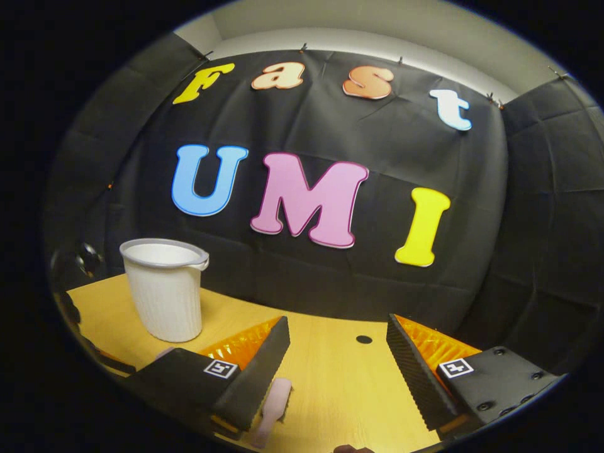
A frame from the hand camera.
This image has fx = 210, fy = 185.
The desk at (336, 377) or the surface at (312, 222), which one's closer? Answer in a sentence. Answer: Of the desk at (336, 377) and the surface at (312, 222), the one nearer the lens is the desk at (336, 377).
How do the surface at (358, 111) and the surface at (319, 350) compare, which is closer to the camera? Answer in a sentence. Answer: Of the surface at (358, 111) and the surface at (319, 350), the lower depth value goes to the surface at (319, 350).
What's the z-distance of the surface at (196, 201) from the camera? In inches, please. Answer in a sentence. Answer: Measured from the camera, the surface at (196, 201) is 27.4 in away.
